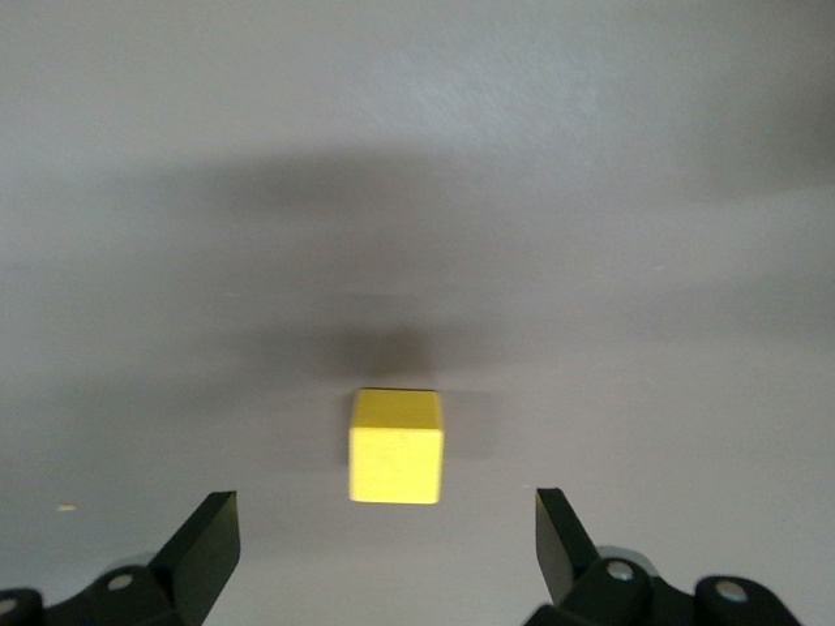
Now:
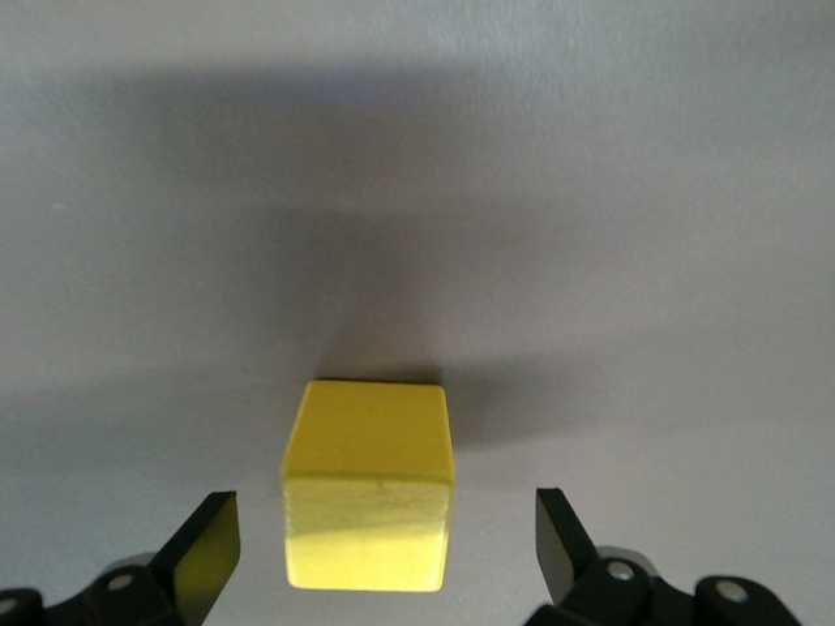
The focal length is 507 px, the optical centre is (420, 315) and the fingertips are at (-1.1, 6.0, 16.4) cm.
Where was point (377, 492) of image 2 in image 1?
[400, 441]
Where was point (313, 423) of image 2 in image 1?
[364, 406]
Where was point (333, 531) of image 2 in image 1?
[375, 464]
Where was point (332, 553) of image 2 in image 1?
[374, 478]
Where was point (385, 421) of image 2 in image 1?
[404, 407]
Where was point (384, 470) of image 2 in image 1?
[404, 425]
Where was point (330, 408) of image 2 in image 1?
[373, 400]
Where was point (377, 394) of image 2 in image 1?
[398, 394]
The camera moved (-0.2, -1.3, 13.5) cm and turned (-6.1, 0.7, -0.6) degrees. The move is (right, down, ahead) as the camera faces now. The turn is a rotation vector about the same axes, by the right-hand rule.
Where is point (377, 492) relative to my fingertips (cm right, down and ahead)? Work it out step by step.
Match in image 1: (400, 441)
Lens distortion: small
Corrected for the turn = (400, 441) rotated by (6.1, -0.7, 0.6) degrees = (393, 385)
Disparity in y = 385 - 492 = -107 px
Pixels from centre = 385 - 315 = 70 px
Depth = (focal length · move down - pixels from centre · move ahead) / disparity = (507 · (-1.3) - 70 · 13.5) / (-107) = (-659.1 - 945) / (-107) = -1604.1 / (-107) = 15.0 cm
Right of the camera = (x - centre x) · depth / focal length = (377 - 420) · 15.0 / 507 = -1.3 cm
Down from the camera = (y - centre y) · depth / focal length = (492 - 315) · 15.0 / 507 = 5.2 cm
Offset = (right, down, depth) - fingertips = (-1.3, 5.2, 15.0) - (-1.1, 6.0, 16.4) = (-0.2, -0.8, -1.4) cm
Would the fingertips close on that exact spot? yes
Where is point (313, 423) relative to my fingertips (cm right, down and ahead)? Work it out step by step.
Match in image 1: (364, 406)
Lens distortion: small
Corrected for the turn = (364, 406) rotated by (6.1, -0.7, 0.6) degrees = (358, 351)
Disparity in y = 351 - 423 = -72 px
Pixels from centre = 351 - 315 = 36 px
Depth = (focal length · move down - pixels from centre · move ahead) / disparity = (507 · (-1.3) - 36 · 13.5) / (-72) = (-659.1 - 486) / (-72) = -1145.1 / (-72) = 15.9 cm
Right of the camera = (x - centre x) · depth / focal length = (313 - 420) · 15.9 / 507 = -3.4 cm
Down from the camera = (y - centre y) · depth / focal length = (423 - 315) · 15.9 / 507 = 3.4 cm
Offset = (right, down, depth) - fingertips = (-3.4, 3.4, 15.9) - (-1.1, 6.0, 16.4) = (-2.3, -2.6, -0.5) cm
Would the fingertips close on that exact spot? no
